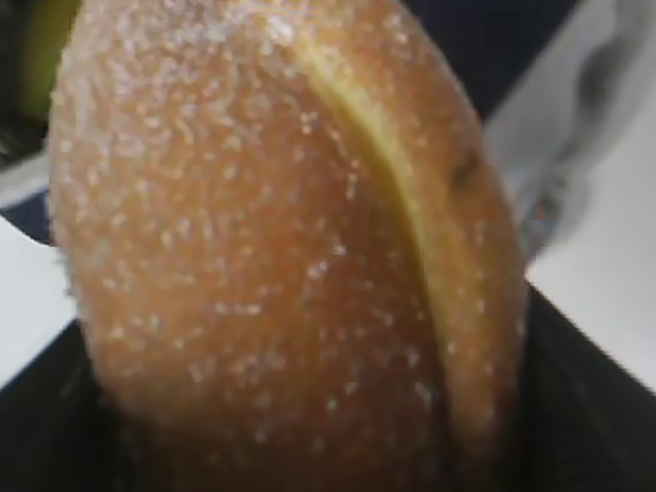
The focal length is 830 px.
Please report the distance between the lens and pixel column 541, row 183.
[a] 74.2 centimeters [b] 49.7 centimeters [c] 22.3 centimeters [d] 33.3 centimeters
d
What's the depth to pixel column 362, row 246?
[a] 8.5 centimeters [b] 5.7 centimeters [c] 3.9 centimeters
a
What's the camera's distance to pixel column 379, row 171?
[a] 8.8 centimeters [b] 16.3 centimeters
a
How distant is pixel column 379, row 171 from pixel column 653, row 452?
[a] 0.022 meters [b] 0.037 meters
b
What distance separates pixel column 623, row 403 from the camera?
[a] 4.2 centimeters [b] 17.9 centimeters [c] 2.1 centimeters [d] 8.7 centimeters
d
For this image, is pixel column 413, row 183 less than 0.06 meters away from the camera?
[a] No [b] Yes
a
